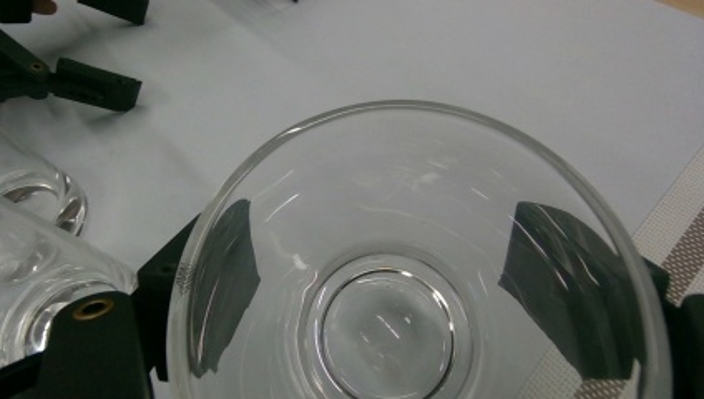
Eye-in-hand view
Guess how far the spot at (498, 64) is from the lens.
approximately 0.213 m
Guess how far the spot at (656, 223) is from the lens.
approximately 0.160 m
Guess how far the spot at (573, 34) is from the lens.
approximately 0.217 m
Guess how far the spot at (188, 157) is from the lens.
approximately 0.207 m
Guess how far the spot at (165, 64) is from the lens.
approximately 0.245 m
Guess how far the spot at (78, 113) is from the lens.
approximately 0.233 m
